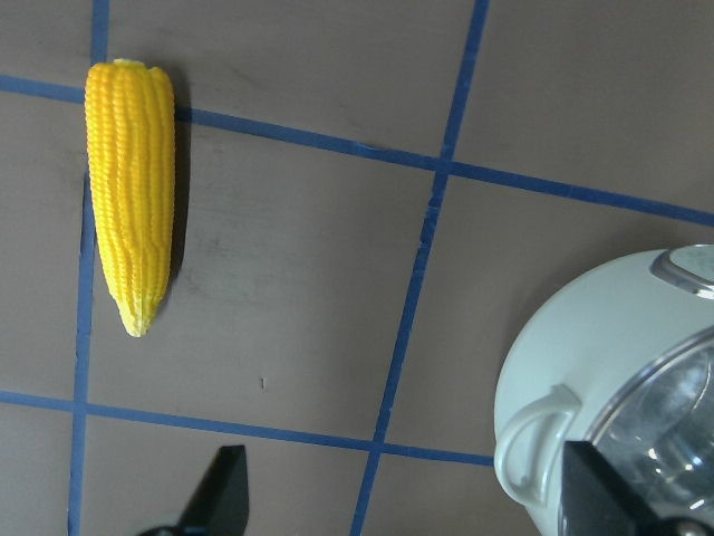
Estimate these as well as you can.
> If my eyes are on the lid @ (x=653, y=432) and I'm where the camera is, should I glance right or left to spot the corn @ (x=127, y=95)?
1) left
2) right
1)
> If a laser dot intended for the corn @ (x=127, y=95) fell on the lid @ (x=653, y=432), would the dot be off to the left or right of where it should be?
1) right
2) left
1)
